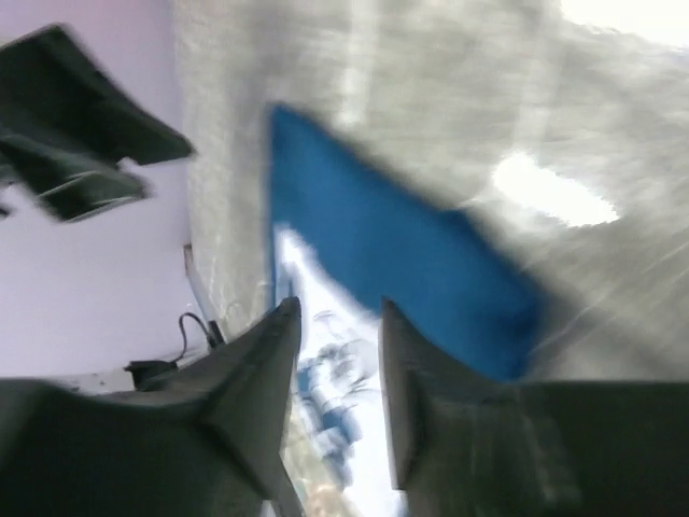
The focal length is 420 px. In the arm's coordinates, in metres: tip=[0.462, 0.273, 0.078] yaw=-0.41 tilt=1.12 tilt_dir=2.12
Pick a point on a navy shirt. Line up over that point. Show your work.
Navy shirt: pixel (409, 259)
Where the gripper would land: (433, 284)
Error right in the picture ~ -0.016 m
Error up in the picture ~ 0.006 m
Picture right, in the arm's axes = (cos(yaw), sin(yaw)) = (cos(-0.41), sin(-0.41)) = (0.917, -0.399)
Picture up, in the arm's axes = (-sin(yaw), cos(yaw)) = (0.399, 0.917)
Move = error right * picture right + error up * picture up = -0.016 * (0.917, -0.399) + 0.006 * (0.399, 0.917) = (-0.012, 0.012) m
Goal = tip + move = (0.462, 0.273) + (-0.012, 0.012) = (0.450, 0.285) m
Length of the move = sqrt((-0.012)**2 + 0.012**2) = 0.017 m
Lined up before the move (within 0.02 m)? 0.017 < 0.02, so yes
